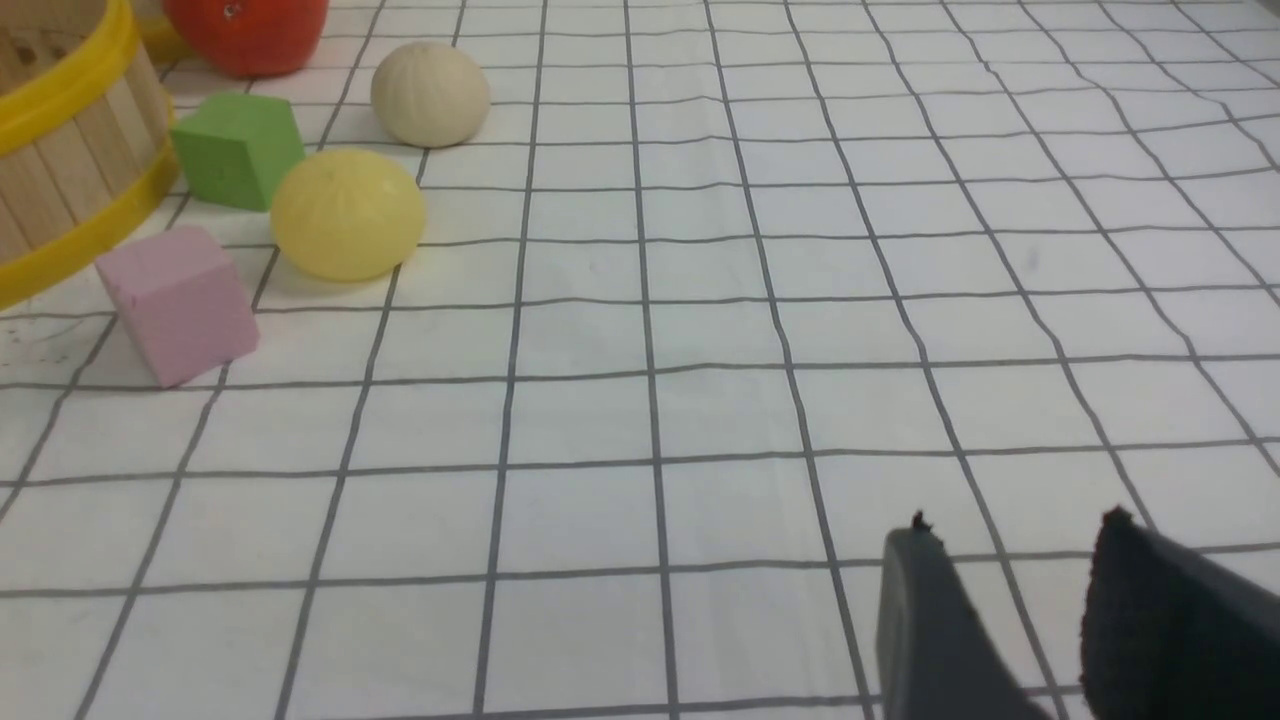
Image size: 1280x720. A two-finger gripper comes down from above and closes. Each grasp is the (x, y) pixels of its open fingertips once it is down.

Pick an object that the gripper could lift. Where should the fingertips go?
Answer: [[101, 366], [272, 291]]

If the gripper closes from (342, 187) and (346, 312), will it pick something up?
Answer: Yes

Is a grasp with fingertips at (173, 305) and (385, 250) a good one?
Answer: No

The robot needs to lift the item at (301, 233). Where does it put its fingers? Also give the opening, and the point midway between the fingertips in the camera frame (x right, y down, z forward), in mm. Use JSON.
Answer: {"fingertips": [[254, 264], [448, 212]], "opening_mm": 74, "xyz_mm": [-116, -53, 349]}

